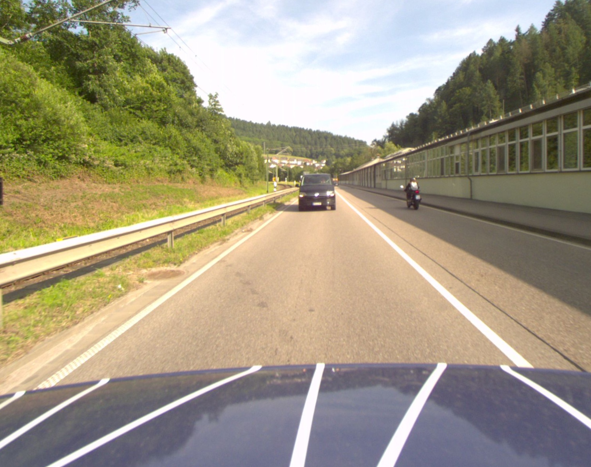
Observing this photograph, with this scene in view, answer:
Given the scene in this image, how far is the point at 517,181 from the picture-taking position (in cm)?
1570

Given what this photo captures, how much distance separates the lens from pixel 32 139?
1850 centimetres

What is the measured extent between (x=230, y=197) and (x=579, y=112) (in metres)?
34.6

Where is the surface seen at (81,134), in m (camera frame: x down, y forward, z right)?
(-5.70, 20.76, -12.08)

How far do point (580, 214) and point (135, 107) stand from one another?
163 ft

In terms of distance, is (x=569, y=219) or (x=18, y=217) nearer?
(x=569, y=219)

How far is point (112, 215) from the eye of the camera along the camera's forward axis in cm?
1968

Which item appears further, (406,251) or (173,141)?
(173,141)

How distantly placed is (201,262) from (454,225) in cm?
822

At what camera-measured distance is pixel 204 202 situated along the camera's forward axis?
3179cm

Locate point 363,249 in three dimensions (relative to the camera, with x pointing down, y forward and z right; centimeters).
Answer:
(35, 849, 163)

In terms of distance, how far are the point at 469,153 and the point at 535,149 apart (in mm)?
6195

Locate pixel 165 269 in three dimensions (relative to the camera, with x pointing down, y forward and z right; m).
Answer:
(0.61, 7.04, -2.38)

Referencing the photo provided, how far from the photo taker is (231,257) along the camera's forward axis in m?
8.40

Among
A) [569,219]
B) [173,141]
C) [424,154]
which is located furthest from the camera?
[173,141]

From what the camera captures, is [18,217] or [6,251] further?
[18,217]

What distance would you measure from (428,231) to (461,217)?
153 inches

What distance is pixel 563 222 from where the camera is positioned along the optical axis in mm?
10624

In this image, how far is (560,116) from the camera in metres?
12.1

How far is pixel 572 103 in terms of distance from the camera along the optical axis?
11.7 meters

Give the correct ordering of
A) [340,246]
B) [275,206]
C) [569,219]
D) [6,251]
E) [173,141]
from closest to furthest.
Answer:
[340,246] < [569,219] < [6,251] < [275,206] < [173,141]

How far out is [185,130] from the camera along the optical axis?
43.7 meters

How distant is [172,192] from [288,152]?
36656 mm
